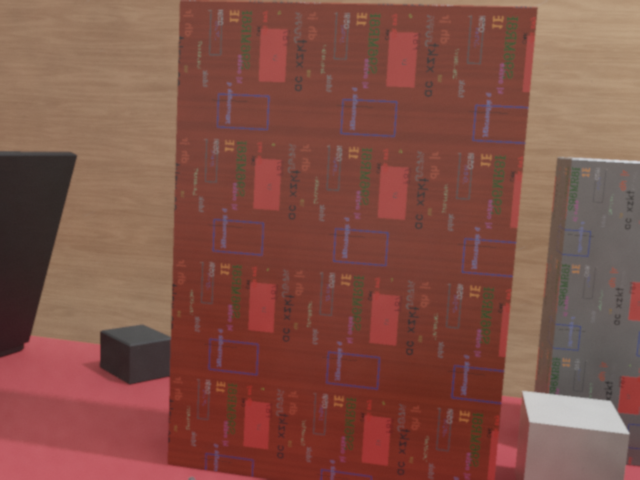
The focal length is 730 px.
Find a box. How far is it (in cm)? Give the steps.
Pixel: (345, 236)
Endpoints: (174, 236), (515, 246)
Apparent size = √((515 - 174)² + (246 - 236)²) = 341 px
Physical size ≈ 19.9 cm
Distance from the camera = focal length × physical size / apparent size = 730 × 19.9 / 341 = 42.6 cm
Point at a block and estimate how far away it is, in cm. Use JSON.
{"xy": [135, 353], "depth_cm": 59.7}
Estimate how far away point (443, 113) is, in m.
0.399
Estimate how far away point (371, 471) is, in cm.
43.2
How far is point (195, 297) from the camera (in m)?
0.440
